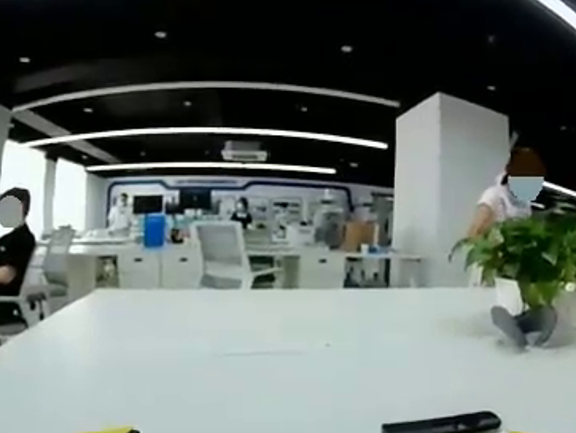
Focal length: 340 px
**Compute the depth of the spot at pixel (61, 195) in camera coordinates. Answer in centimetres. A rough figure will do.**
About 501 centimetres.

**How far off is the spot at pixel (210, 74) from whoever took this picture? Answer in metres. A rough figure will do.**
I'd estimate 3.36 metres.

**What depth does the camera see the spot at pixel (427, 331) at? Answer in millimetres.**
That's 699 millimetres.

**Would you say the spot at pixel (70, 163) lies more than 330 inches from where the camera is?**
no

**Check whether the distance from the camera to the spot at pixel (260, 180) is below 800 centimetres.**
yes

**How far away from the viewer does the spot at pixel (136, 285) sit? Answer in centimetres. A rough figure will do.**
261 centimetres, roughly.

